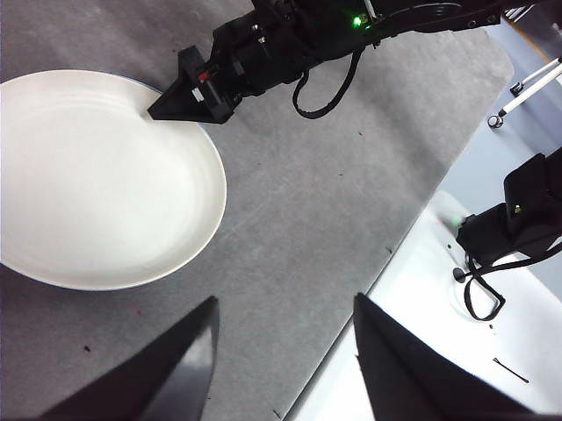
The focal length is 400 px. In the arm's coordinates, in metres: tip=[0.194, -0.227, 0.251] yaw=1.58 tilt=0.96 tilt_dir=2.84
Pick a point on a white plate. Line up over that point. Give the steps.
White plate: at (97, 185)
Where the gripper would land: (172, 392)
Error right in the picture ≈ -0.085 m
Error up in the picture ≈ 0.149 m
Picture right, in the arm's axes = (cos(yaw), sin(yaw)) = (cos(1.58), sin(1.58)) = (-0.009, 1.000)
Picture up, in the arm's axes = (-sin(yaw), cos(yaw)) = (-1.000, -0.009)
Move = error right · picture right + error up · picture up = -0.085 · (-0.009, 1.000) + 0.149 · (-1.000, -0.009) = (-0.148, -0.086) m
Target = tip + move = (0.194, -0.227) + (-0.148, -0.086) = (0.046, -0.313) m
Distance to move = √((-0.148)² + (-0.086)²) = 0.171 m
Lined up before the move (within 0.02 m)? 0.171 ≥ 0.02, so no
